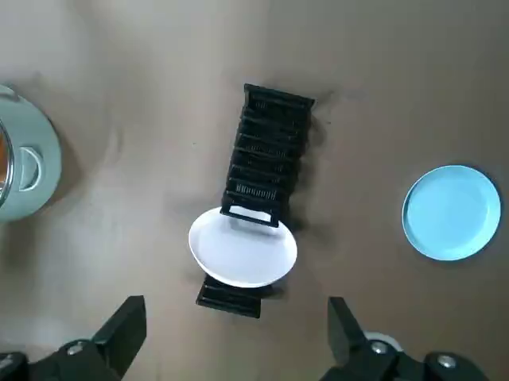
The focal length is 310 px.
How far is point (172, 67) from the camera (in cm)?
57.8
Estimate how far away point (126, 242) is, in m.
0.623
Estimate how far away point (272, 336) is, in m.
0.638
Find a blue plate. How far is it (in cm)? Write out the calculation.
Position in the image: (451, 205)
Edges: (451, 165), (451, 259)
Size in the image = 259 − 165 = 94 px
Actual size ≈ 18.4 cm
Distance from the camera = focal length × actual size / size in the image = 310 × 18.4 / 94 = 60.7 cm
